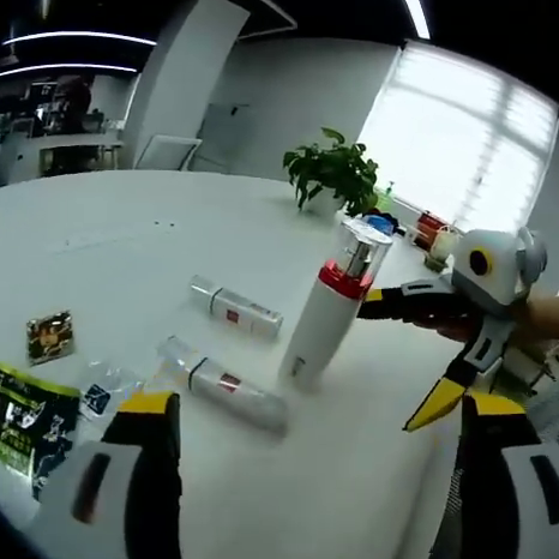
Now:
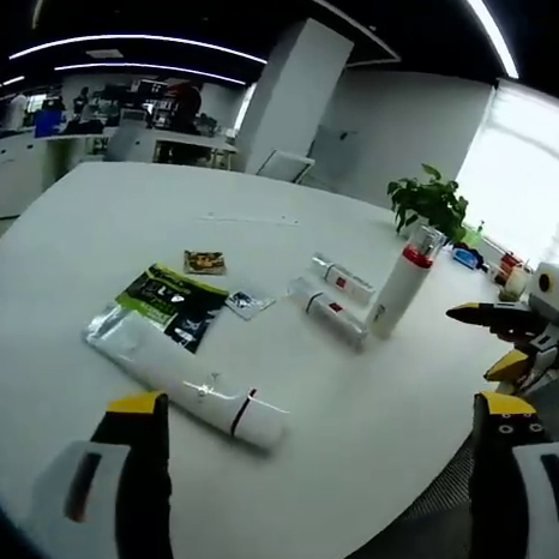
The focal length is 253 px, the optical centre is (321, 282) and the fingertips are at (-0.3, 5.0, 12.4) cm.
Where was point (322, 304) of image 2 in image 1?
[208, 380]
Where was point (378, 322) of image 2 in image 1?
[298, 377]
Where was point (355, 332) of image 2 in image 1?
[268, 417]
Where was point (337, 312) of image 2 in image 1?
[234, 390]
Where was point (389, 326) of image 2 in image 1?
[315, 378]
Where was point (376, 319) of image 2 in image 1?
[293, 374]
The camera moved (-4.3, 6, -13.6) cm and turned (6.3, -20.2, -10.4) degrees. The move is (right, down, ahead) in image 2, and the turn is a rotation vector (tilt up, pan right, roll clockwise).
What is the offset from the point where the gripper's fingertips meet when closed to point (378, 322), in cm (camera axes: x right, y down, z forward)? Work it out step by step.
Same point in image 1: (298, 377)
Lens distortion: small
Corrected for the turn = (298, 377) rotated by (-6.3, 20.2, 10.4) degrees = (368, 415)
Parallax in y = 415 − 322 = 93 px
Pixels from centre = 415 − 282 = 133 px
Depth = (focal length × move down − pixels from centre × move ahead) ÷ parallax = (253 × 6 − 133 × (-13.6)) ÷ 93 = (1518 − (-1808.8)) ÷ 93 = 3326.8 ÷ 93 = 35.8 cm
Right of the camera = (x − centre x) × depth ÷ focal length = (378 − 321) × 35.8 ÷ 253 = 8.1 cm
Down from the camera = (y − centre y) × depth ÷ focal length = (322 − 282) × 35.8 ÷ 253 = 5.7 cm
Offset = (right, down, depth) − fingertips = (8.1, 5.7, 35.8) − (-0.3, 5.0, 12.4) = (8.4, 0.7, 23.4) cm
Between the fingers? no
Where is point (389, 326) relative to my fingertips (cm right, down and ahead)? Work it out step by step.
Same point in image 1: (315, 378)
Lens distortion: small
Corrected for the turn = (315, 378) rotated by (-6.3, 20.2, 10.4) degrees = (387, 422)
Parallax in y = 422 − 326 = 96 px
Pixels from centre = 422 − 282 = 140 px
Depth = (focal length × move down − pixels from centre × move ahead) ÷ parallax = (253 × 6 − 140 × (-13.6)) ÷ 96 = (1518 − (-1904)) ÷ 96 = 3422 ÷ 96 = 35.6 cm
Right of the camera ≈ 9.8 cm
Down from the camera ≈ 6.4 cm
Offset = (right, down, depth) − fingertips = (9.8, 6.4, 35.6) − (-0.3, 5.0, 12.4) = (10.1, 1.4, 23.2) cm
Between the fingers? no
